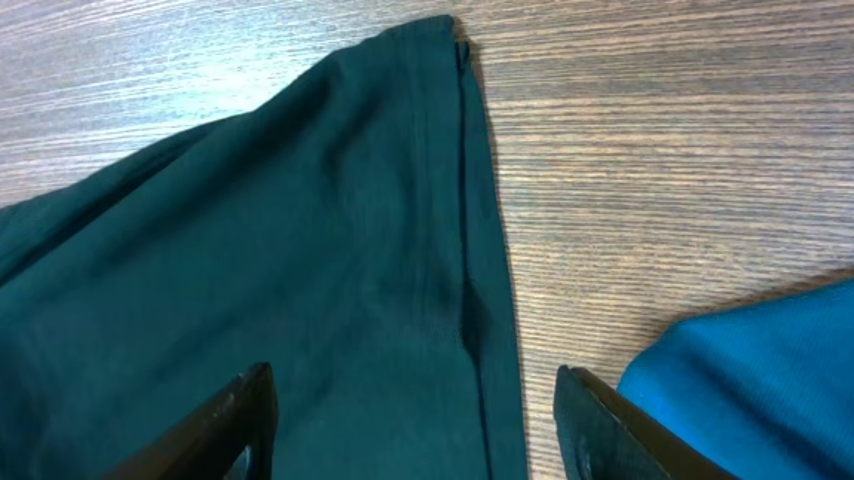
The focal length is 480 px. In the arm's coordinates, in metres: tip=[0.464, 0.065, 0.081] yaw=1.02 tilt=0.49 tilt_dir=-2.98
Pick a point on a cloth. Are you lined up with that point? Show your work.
Cloth: at (284, 241)
Where the gripper would land: (507, 291)
Offset right in the image ≈ -0.100 m
Offset up in the image ≈ 0.014 m
Image right, in the arm's axes = (cos(yaw), sin(yaw)) = (cos(1.02), sin(1.02)) = (0.523, 0.852)
Image up, in the arm's axes = (-sin(yaw), cos(yaw)) = (-0.852, 0.523)
Move = offset right · image right + offset up · image up = -0.100 · (0.523, 0.852) + 0.014 · (-0.852, 0.523) = (-0.064, -0.078) m
New position = tip + move = (0.464, 0.065) + (-0.064, -0.078) = (0.400, -0.013) m
Length of the move = √((-0.064)² + (-0.078)²) = 0.101 m
Lined up (within 0.02 m)? 0.101 ≥ 0.02, so no
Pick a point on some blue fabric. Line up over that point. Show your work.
Blue fabric: at (768, 378)
Where the gripper would land: (507, 291)
Offset right in the image ≈ 0.083 m
Offset up in the image ≈ -0.018 m
Image right, in the arm's axes = (cos(yaw), sin(yaw)) = (cos(1.02), sin(1.02)) = (0.523, 0.852)
Image up, in the arm's axes = (-sin(yaw), cos(yaw)) = (-0.852, 0.523)
Move = offset right · image right + offset up · image up = 0.083 · (0.523, 0.852) + (-0.018) · (-0.852, 0.523) = (0.059, 0.061) m
New position = tip + move = (0.464, 0.065) + (0.059, 0.061) = (0.523, 0.126) m
Length of the move = √(0.059² + 0.061²) = 0.085 m
Lined up before the move (within 0.02 m)? 0.085 ≥ 0.02, so no
